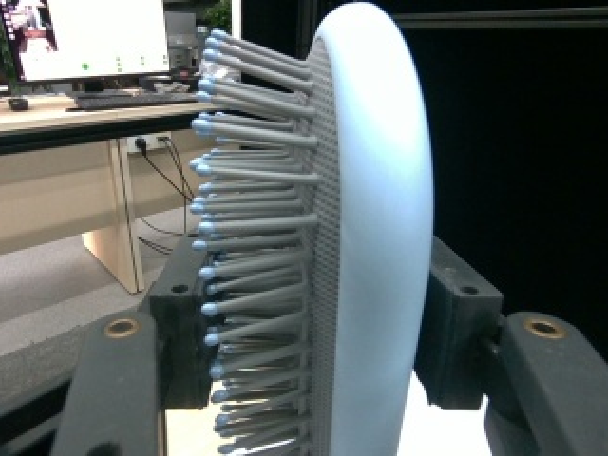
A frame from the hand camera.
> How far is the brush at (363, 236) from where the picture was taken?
about 6.8 centimeters
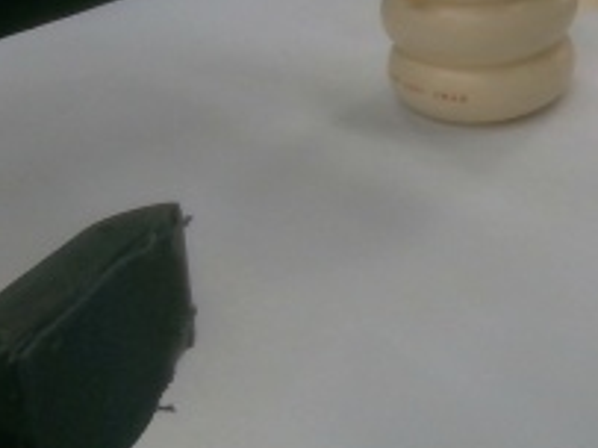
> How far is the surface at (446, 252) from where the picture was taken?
about 25.2 centimeters
